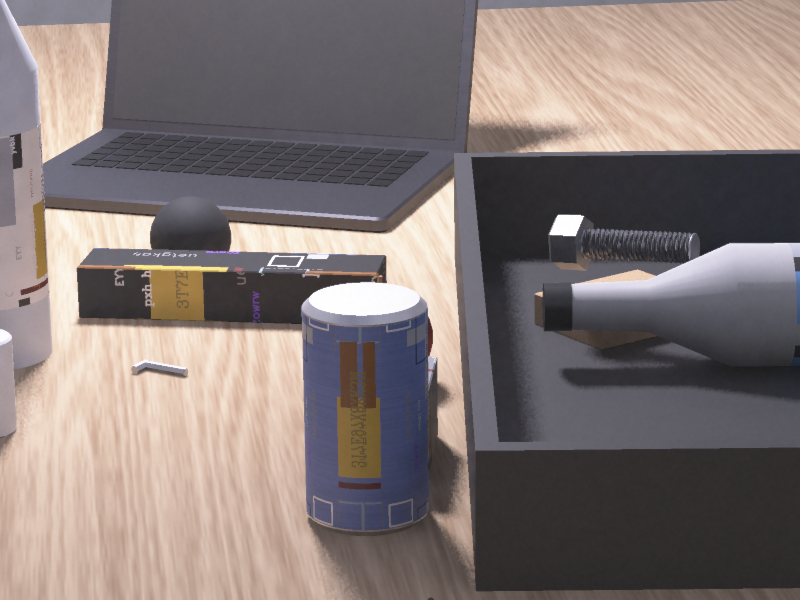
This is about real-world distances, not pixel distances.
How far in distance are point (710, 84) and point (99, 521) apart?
1.134 m

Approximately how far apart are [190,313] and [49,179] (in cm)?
35.6

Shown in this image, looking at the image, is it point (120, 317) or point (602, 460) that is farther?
point (120, 317)

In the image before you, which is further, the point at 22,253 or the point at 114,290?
the point at 114,290

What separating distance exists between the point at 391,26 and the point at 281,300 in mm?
474

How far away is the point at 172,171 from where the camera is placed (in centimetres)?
209.7

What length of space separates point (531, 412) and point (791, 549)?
282 mm

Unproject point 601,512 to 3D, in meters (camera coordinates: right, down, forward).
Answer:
(0.100, 0.105, 1.323)

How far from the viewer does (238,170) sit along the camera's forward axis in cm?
209.5

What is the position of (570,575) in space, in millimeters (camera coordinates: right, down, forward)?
(85, 138, 1334)

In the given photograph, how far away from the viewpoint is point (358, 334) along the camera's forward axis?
1.370m

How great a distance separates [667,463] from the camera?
4.317 feet

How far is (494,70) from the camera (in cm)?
249.3

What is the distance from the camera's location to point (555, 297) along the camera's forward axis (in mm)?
1637

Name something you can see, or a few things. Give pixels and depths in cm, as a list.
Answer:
- laptop (276,110): 219.5 cm
- hex key (159,368): 166.5 cm

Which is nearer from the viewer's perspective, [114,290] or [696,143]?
[114,290]

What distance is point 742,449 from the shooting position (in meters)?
1.314

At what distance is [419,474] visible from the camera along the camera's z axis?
4.621 feet
